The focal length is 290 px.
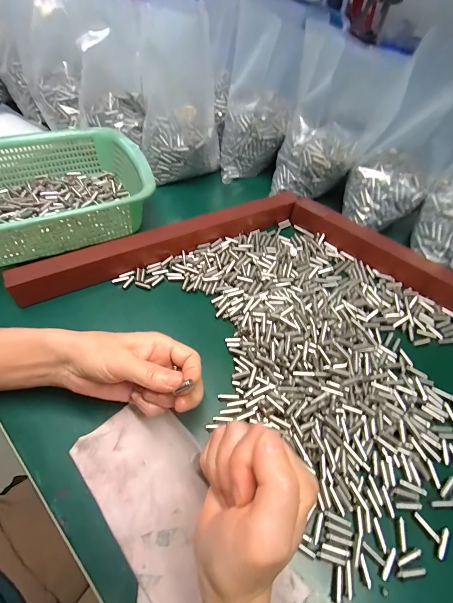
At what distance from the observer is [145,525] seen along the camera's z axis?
21.7cm

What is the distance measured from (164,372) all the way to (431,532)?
0.795 ft

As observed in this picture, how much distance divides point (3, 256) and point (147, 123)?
0.971 feet

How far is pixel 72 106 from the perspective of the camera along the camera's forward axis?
535mm

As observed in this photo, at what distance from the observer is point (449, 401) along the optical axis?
0.302 meters

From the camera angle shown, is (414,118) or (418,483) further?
(414,118)

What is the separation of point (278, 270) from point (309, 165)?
7.24 inches

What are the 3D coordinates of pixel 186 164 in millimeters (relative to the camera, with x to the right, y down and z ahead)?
(-67, -226, 482)

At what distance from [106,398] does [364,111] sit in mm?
476

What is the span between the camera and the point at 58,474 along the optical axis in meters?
0.231

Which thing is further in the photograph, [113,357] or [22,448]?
[22,448]

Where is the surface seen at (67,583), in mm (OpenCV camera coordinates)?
(-200, 354, 346)

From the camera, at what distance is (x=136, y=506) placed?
22.4cm

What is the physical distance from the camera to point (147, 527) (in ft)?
0.710

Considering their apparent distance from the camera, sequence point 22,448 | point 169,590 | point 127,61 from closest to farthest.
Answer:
point 169,590 → point 22,448 → point 127,61

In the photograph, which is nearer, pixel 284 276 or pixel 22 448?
pixel 22 448

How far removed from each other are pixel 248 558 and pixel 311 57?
537 millimetres

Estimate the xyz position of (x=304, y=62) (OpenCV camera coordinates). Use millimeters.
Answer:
(107, -334, 420)

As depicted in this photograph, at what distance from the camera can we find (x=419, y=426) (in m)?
0.278

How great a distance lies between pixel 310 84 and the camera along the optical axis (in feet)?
1.396

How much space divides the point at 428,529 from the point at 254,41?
0.594 meters

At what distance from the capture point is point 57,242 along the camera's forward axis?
14.23 inches

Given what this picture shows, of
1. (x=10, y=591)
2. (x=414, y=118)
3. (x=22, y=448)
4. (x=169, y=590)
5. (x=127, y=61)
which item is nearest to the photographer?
(x=169, y=590)
